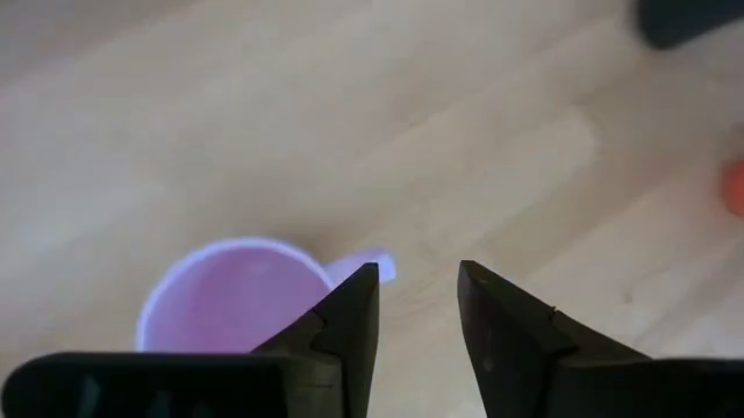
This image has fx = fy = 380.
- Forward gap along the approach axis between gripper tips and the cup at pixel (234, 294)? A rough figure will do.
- approx. 115mm
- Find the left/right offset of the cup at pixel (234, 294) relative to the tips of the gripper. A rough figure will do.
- 103mm to the left
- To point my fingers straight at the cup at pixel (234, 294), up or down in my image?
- down
